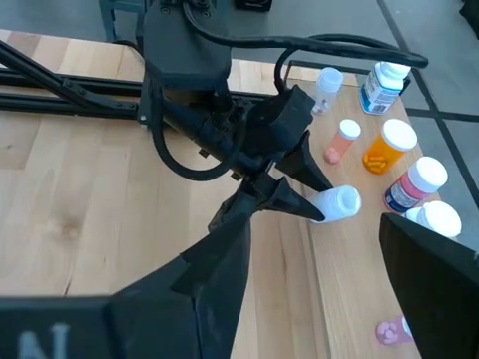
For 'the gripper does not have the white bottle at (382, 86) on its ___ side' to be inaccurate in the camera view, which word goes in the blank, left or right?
right
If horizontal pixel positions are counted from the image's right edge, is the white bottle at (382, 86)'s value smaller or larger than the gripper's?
smaller
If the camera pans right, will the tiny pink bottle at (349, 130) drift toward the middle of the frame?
yes
